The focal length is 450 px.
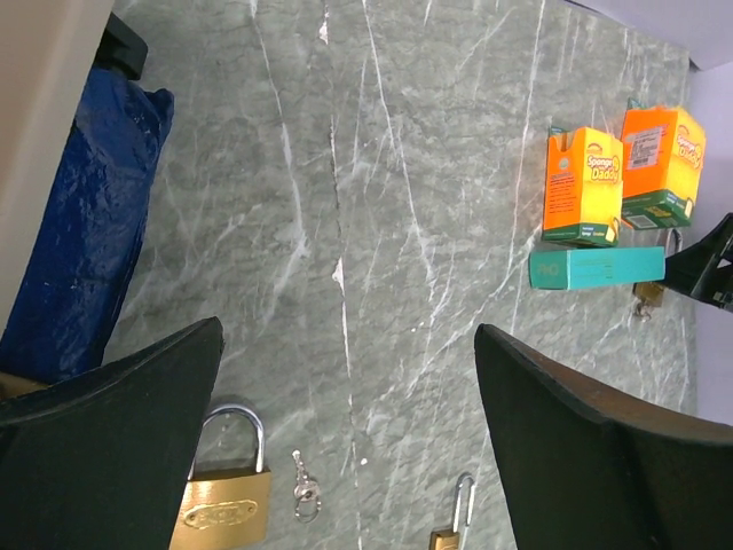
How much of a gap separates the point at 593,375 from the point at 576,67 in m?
0.37

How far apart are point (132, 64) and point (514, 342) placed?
27.7cm

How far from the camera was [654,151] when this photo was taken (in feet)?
1.71

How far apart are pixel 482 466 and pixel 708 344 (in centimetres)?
48.5

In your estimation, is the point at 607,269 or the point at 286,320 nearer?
the point at 286,320

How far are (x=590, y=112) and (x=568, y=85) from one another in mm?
49

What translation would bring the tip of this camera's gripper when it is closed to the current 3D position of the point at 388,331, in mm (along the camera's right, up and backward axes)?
(27, -29, -245)

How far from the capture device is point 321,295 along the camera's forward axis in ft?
1.19

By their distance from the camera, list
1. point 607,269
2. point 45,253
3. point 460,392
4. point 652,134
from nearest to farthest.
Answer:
point 45,253, point 460,392, point 607,269, point 652,134

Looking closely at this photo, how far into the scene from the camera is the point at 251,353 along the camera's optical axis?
33.3cm

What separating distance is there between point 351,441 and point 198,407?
0.881ft

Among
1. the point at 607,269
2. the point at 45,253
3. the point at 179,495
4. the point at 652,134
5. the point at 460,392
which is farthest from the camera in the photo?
the point at 652,134

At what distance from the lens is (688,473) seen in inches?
2.00

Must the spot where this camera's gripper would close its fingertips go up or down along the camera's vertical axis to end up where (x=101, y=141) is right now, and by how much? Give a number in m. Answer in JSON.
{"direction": "up", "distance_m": 0.084}

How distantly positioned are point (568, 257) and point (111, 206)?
396 mm

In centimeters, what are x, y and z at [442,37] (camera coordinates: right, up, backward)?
(7.3, 22.7, -42.0)

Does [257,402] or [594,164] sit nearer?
[257,402]

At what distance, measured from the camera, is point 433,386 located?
16.54 inches

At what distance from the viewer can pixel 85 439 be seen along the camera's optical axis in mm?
78

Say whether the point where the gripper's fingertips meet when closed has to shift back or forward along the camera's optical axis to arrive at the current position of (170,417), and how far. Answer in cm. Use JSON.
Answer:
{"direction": "back", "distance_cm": 3.8}

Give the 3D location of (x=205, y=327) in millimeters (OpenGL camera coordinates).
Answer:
(-48, -15, -135)

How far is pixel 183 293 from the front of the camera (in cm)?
30.9

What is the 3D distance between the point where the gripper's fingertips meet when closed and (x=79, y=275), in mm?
163

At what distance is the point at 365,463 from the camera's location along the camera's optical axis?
0.38m

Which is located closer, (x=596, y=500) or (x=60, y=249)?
(x=596, y=500)

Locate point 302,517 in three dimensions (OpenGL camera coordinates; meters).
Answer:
(-0.049, -0.191, -0.355)

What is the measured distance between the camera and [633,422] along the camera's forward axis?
0.07 meters
